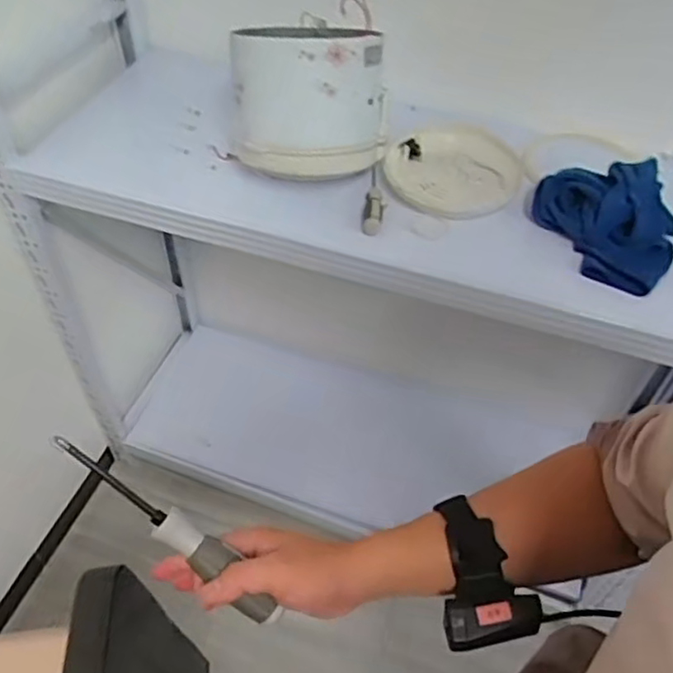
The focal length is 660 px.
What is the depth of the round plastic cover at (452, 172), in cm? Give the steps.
Endpoints: (383, 172), (523, 172)
Actual size ≈ 20.9 cm
Size in the image = 523 - 383 = 140 px
Distance from the camera = focal length * actual size / size in the image = 660 * 20.9 / 140 = 98.5 cm
